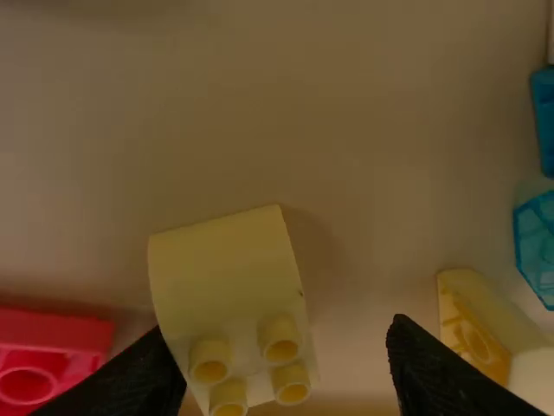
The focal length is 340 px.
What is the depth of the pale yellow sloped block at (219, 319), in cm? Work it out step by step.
Physical size ≈ 3.1 cm
Endpoints: (162, 334), (304, 299)
Size in pixels = √((304 - 162)² + (334 - 299)²) = 146 px
Distance = focal length × physical size / size in pixels = 340 × 3.1 / 146 = 7.2 cm
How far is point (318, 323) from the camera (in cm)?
10.6
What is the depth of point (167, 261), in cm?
7.3
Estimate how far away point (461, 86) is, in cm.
7.9
